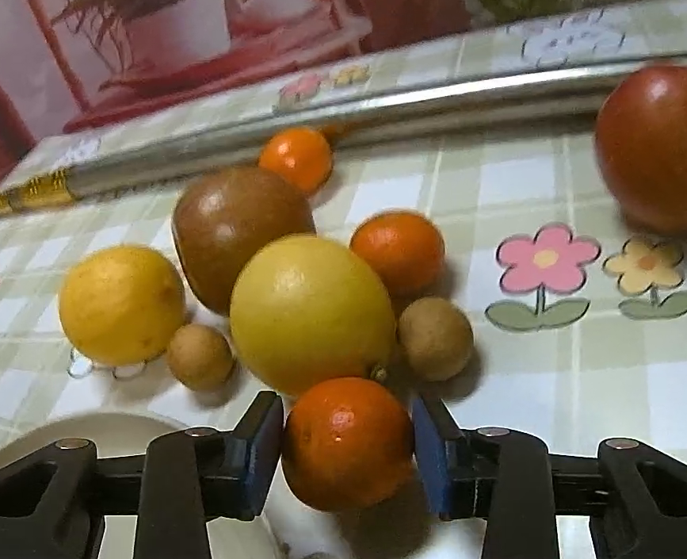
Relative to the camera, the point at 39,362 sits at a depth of 307 mm.
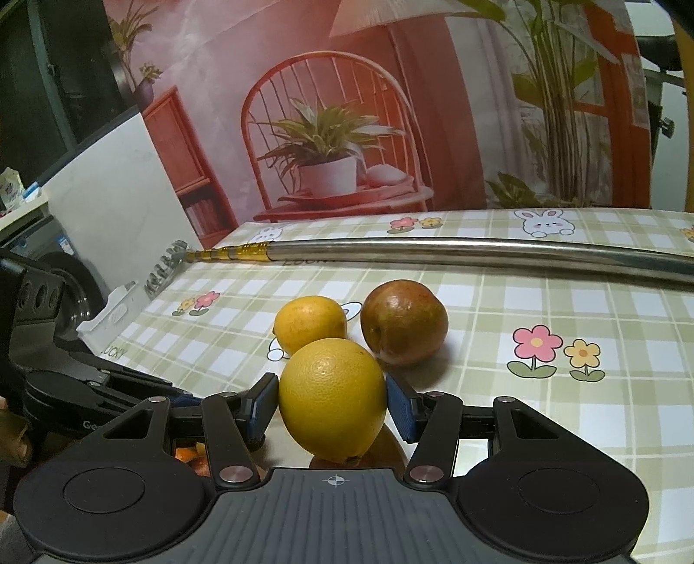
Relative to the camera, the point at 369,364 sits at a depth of 135 mm.
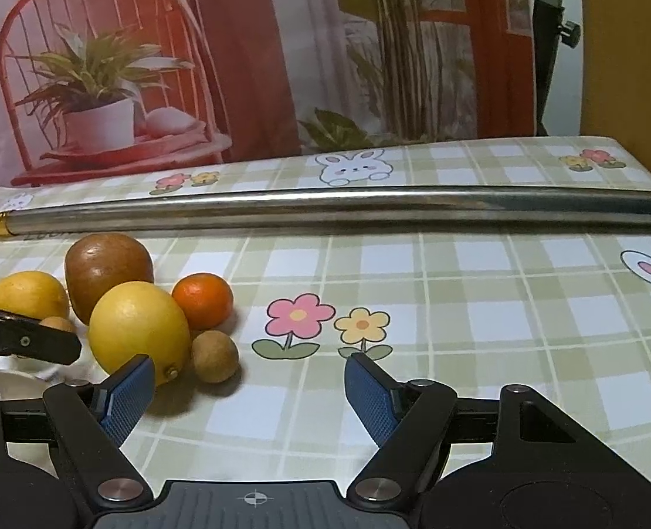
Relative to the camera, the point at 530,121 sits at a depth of 631 mm.
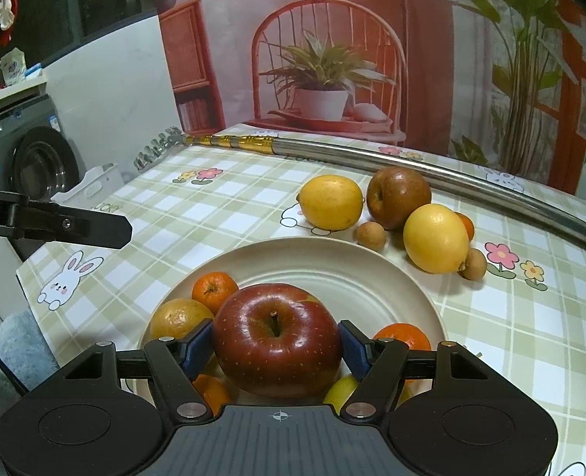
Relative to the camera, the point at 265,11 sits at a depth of 576 mm.
